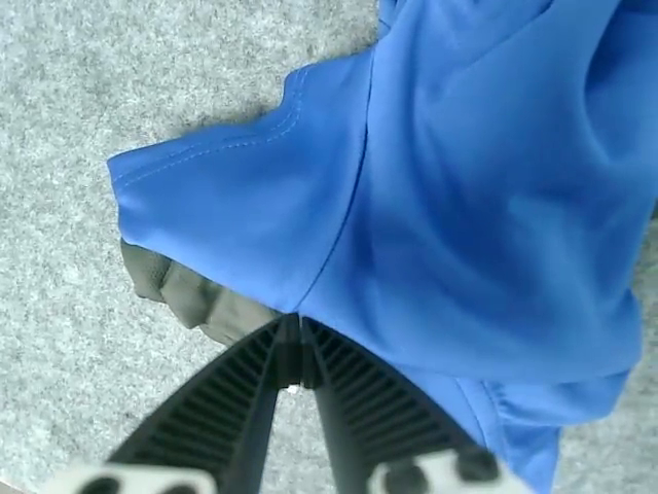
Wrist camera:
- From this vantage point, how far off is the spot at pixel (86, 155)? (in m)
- 0.224 m.
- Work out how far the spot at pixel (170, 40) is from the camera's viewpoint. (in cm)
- 20.7 cm.
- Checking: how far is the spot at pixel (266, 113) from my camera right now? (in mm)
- 207 mm.
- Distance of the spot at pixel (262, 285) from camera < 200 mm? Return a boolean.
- True
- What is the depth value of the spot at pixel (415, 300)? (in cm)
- 14.3 cm.
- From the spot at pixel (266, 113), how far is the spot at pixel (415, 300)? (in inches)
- 4.5 in.
